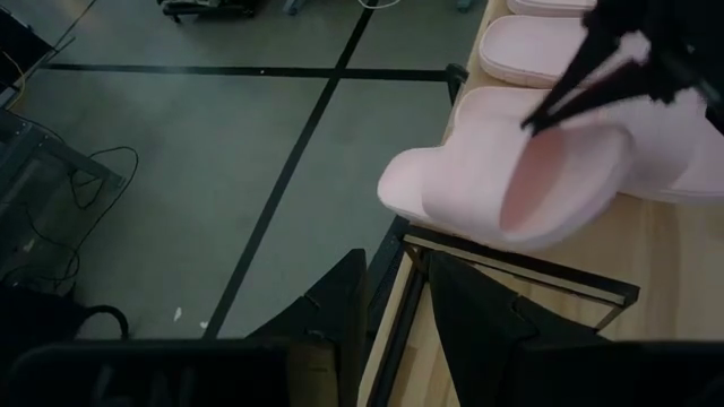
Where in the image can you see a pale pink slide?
[510, 185]

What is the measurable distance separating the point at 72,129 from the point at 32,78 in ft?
4.180

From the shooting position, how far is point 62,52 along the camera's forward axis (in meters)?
3.399

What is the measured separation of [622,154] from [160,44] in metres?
3.427

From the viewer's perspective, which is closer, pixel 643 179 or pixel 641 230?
pixel 643 179

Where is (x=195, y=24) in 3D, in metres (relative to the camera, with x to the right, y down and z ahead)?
(-1.334, -1.439, 2.857)

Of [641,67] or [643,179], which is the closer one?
[641,67]

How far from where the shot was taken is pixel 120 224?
2.022 metres

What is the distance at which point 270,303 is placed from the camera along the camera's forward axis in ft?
4.913

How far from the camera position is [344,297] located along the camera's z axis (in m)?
0.073

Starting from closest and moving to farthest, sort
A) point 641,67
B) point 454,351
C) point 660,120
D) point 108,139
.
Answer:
point 454,351 → point 641,67 → point 660,120 → point 108,139

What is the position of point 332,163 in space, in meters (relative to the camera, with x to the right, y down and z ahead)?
(-0.154, -0.207, 1.738)

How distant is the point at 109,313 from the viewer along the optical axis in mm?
1705

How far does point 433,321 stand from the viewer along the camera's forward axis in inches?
18.73

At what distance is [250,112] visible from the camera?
212.0 cm

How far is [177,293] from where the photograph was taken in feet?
5.490

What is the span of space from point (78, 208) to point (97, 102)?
102.7cm

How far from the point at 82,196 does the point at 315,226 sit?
1659 millimetres
